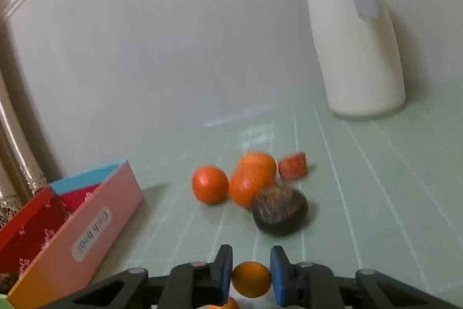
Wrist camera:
If you listed the objects in the order a Hebrew reader scans a line, which comes last, the small orange fruit at pixel (210, 182) or the white jug? Answer in JSON.
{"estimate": "the small orange fruit"}
Wedging a spacer between the white jug and the small orange fruit at pixel (210, 182), should it be placed just left or right of the white jug in the image? Answer in JSON.
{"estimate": "left"}
Someone ordered these by distance from the lens, farthest first: the dark fruit at pixel (278, 208), then the white jug. Is that wrong or correct? Answer in JSON.
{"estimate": "wrong"}
If the camera focused exactly on the white jug, would the dark fruit at pixel (278, 208) be blurred because it lies in front of the focus or behind the focus? Answer in JSON.
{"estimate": "in front of the focus"}
